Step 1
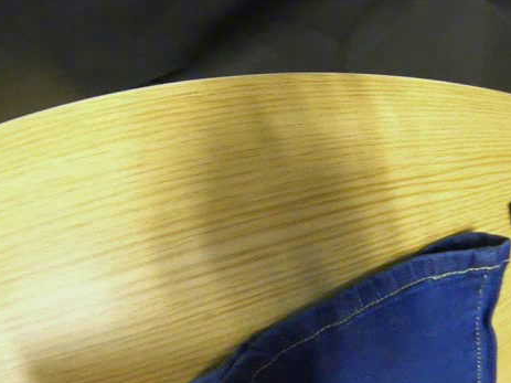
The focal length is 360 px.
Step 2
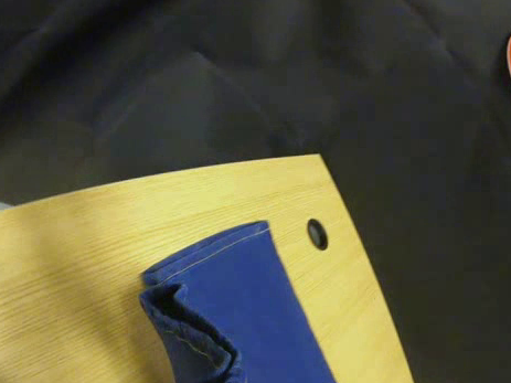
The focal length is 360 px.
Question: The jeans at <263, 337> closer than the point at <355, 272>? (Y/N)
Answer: Y.

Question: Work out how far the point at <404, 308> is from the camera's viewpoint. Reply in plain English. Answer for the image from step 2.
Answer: The depth of the point at <404, 308> is 0.589 m.

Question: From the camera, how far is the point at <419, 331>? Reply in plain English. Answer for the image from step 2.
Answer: The distance from the camera to the point at <419, 331> is 0.577 m.

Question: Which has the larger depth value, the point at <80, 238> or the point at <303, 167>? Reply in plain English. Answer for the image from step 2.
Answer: Of the pair the point at <80, 238> and the point at <303, 167>, the one farther out is the point at <303, 167>.

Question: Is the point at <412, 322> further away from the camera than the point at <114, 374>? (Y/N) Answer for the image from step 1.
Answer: Y.

